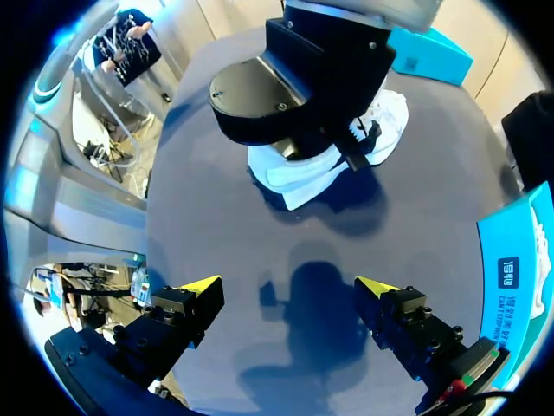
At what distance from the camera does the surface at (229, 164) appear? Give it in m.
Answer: 0.293m
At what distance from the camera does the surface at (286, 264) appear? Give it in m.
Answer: 0.241m
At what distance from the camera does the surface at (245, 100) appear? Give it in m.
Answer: 0.086m
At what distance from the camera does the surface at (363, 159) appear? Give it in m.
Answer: 0.128m
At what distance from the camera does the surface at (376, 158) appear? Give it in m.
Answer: 0.244m
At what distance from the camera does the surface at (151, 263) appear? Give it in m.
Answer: 0.271m
